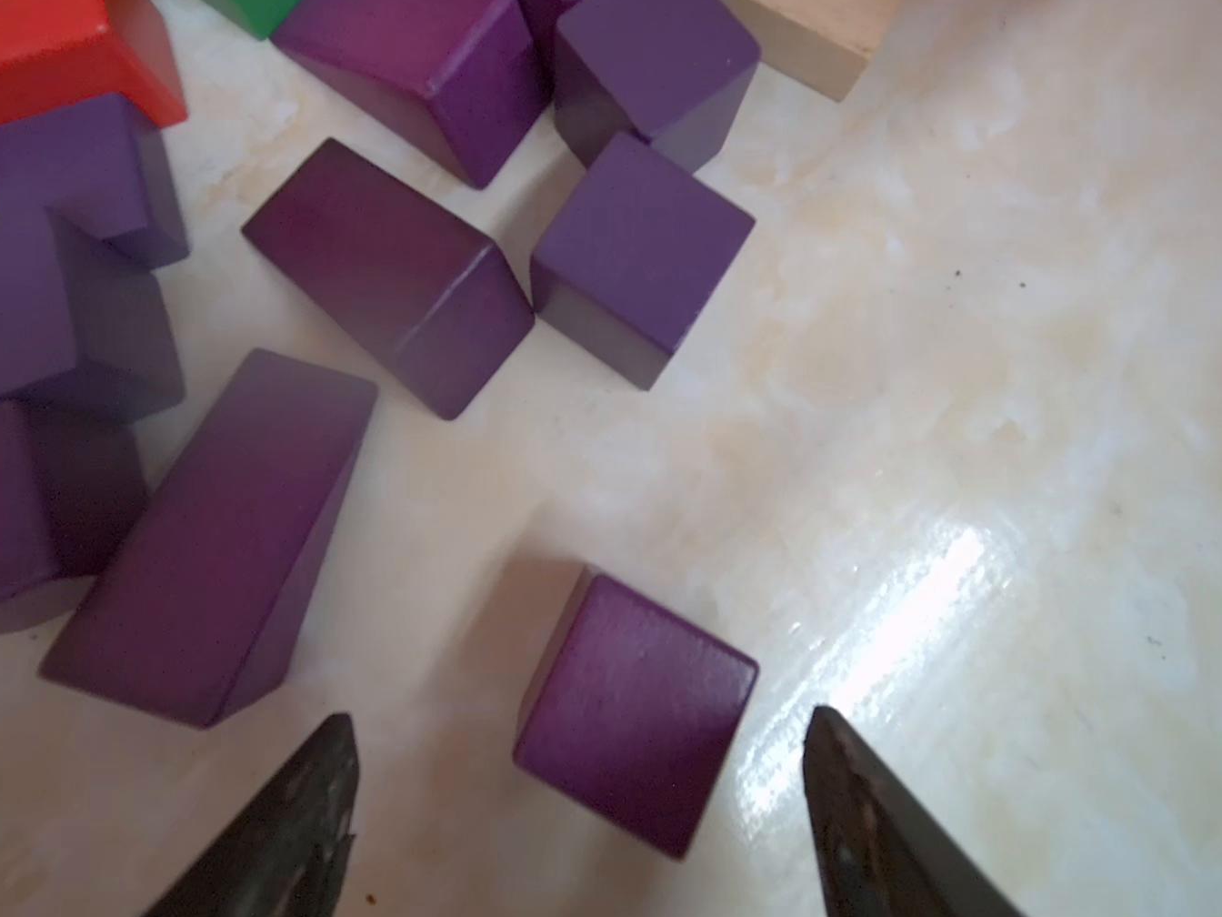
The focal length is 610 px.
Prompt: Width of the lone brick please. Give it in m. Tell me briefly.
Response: Maybe 0.031 meters.

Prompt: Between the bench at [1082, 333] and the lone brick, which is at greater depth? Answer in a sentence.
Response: I think the bench.

